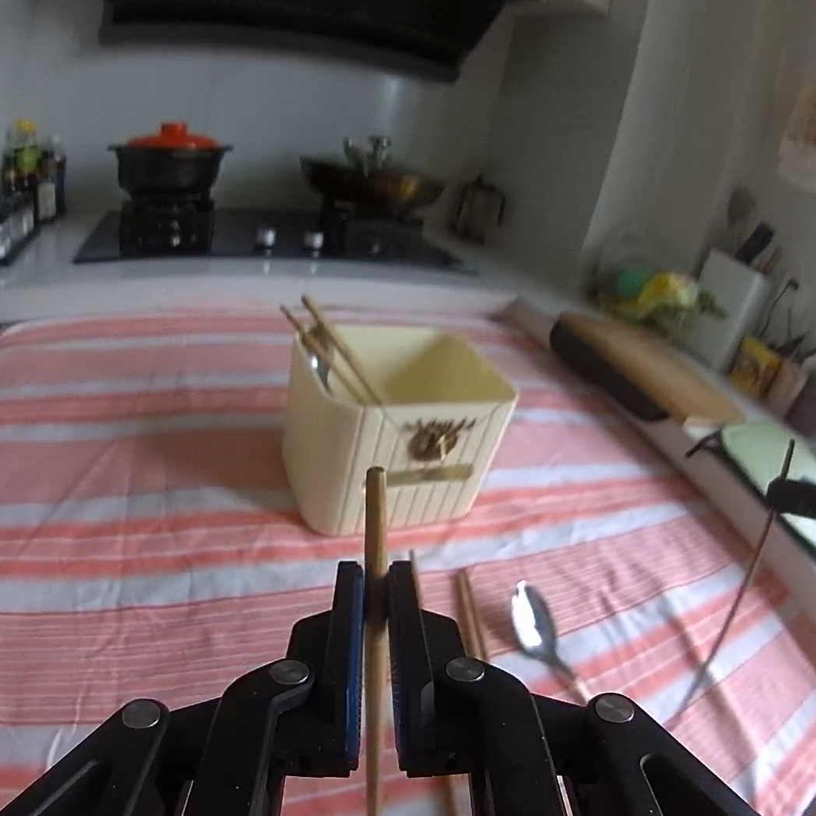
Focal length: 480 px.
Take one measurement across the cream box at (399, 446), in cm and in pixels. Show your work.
Real size ≈ 17.9 cm
Edges: (397, 528), (402, 327)
Size in pixels = √((402 - 397)² + (528 - 327)²) = 201 px
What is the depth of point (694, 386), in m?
0.65
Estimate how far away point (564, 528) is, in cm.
43.7
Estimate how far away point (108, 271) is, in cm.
60.2
